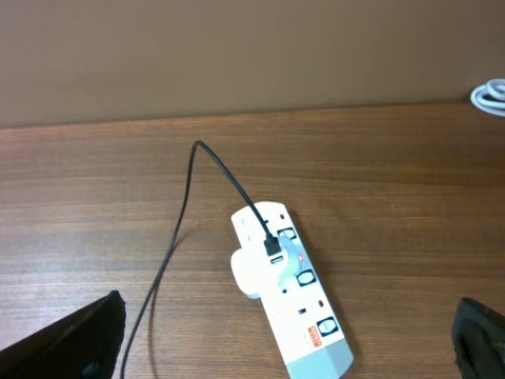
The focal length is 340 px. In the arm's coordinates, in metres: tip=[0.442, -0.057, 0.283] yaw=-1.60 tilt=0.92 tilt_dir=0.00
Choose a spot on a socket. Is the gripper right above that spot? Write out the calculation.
Socket: pixel (290, 295)
Where the gripper would land: (298, 355)
Error right in the image ≈ -0.008 m
Error up in the image ≈ 0.058 m
Image right, in the arm's axes = (cos(yaw), sin(yaw)) = (cos(-1.60), sin(-1.60)) = (-0.029, -1.000)
Image up, in the arm's axes = (-sin(yaw), cos(yaw)) = (1.000, -0.029)
Move = error right × image right + error up × image up = -0.008 × (-0.029, -1.000) + 0.058 × (1.000, -0.029) = (0.058, 0.006) m
New position = tip + move = (0.442, -0.057) + (0.058, 0.006) = (0.500, -0.051) m
Length of the move = √(0.058² + 0.006²) = 0.058 m
Lined up (within 0.02 m)? 0.058 ≥ 0.02, so no
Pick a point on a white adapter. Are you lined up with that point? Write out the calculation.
White adapter: pixel (251, 270)
Where the gripper would land: (298, 355)
Error right in the image ≈ -0.046 m
Error up in the image ≈ 0.077 m
Image right, in the arm's axes = (cos(yaw), sin(yaw)) = (cos(-1.60), sin(-1.60)) = (-0.029, -1.000)
Image up, in the arm's axes = (-sin(yaw), cos(yaw)) = (1.000, -0.029)
Move = error right × image right + error up × image up = -0.046 × (-0.029, -1.000) + 0.077 × (1.000, -0.029) = (0.078, 0.044) m
New position = tip + move = (0.442, -0.057) + (0.078, 0.044) = (0.520, -0.013) m
Length of the move = √(0.078² + 0.044²) = 0.090 m
Lined up (within 0.02 m)? 0.090 ≥ 0.02, so no
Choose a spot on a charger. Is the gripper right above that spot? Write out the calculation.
Charger: pixel (179, 223)
Where the gripper would land: (298, 355)
Error right in the image ≈ -0.150 m
Error up in the image ≈ 0.151 m
Image right, in the arm's axes = (cos(yaw), sin(yaw)) = (cos(-1.60), sin(-1.60)) = (-0.029, -1.000)
Image up, in the arm's axes = (-sin(yaw), cos(yaw)) = (1.000, -0.029)
Move = error right × image right + error up × image up = -0.150 × (-0.029, -1.000) + 0.151 × (1.000, -0.029) = (0.155, 0.146) m
New position = tip + move = (0.442, -0.057) + (0.155, 0.146) = (0.597, 0.089) m
Length of the move = √(0.155² + 0.146²) = 0.213 m
Lined up (within 0.02 m)? 0.213 ≥ 0.02, so no
